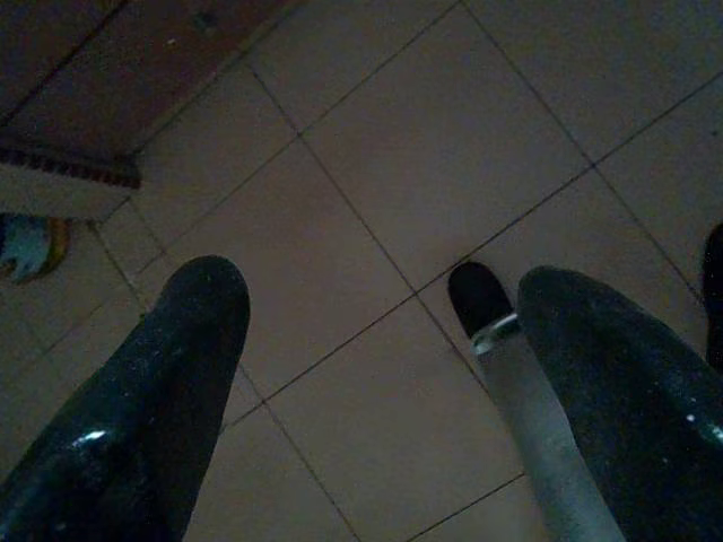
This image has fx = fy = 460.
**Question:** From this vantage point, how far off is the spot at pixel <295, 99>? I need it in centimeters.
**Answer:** About 70.2 cm.

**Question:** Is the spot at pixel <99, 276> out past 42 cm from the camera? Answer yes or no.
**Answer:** Yes.

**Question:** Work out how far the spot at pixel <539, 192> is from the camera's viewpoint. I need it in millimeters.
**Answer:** About 640 mm.

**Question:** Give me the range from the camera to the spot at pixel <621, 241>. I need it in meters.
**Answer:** About 0.623 m.

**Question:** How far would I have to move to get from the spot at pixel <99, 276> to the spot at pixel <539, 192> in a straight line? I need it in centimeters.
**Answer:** About 71.7 cm.

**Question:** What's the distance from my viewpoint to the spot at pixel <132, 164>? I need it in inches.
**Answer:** About 29.6 in.

